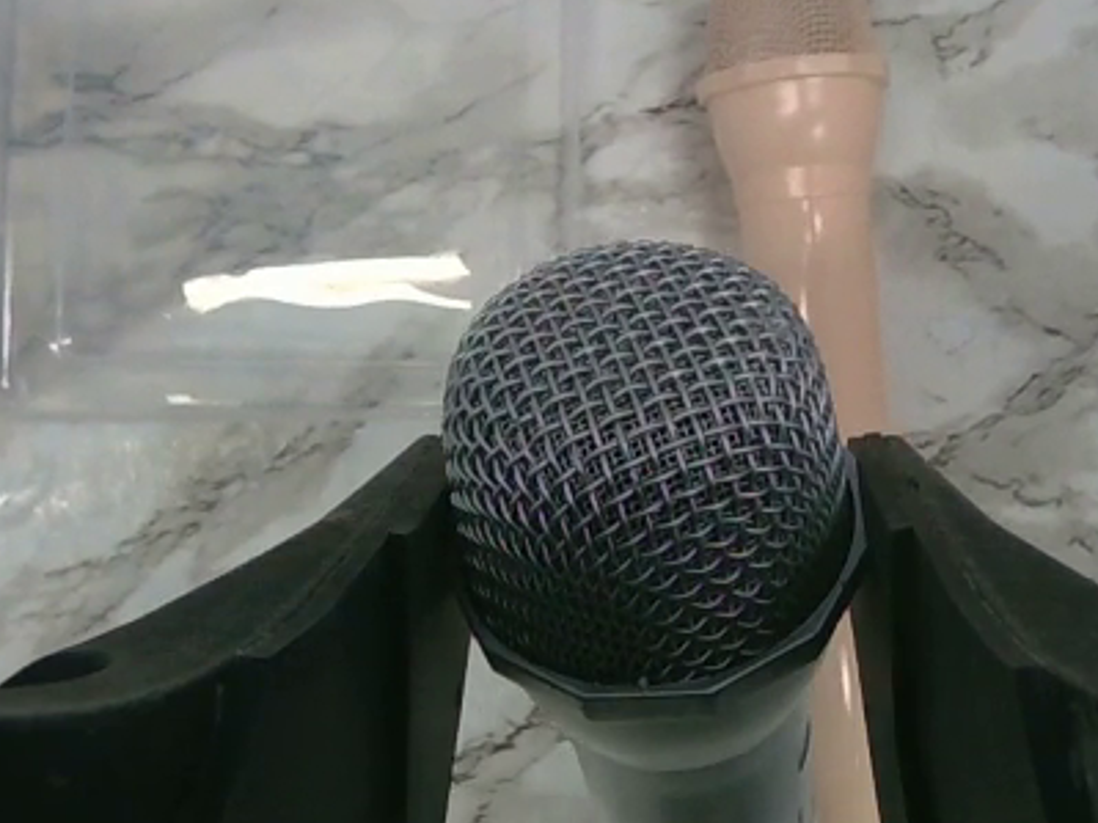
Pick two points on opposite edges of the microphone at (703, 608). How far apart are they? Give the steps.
Physical size: about 4.2 cm
Edge pixels: (476, 634), (851, 592)
Size in the image = sqrt((851 - 476)^2 + (634 - 592)^2) = 377 px
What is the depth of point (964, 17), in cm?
32.6
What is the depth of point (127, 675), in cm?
7.1
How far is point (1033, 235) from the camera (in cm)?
32.7
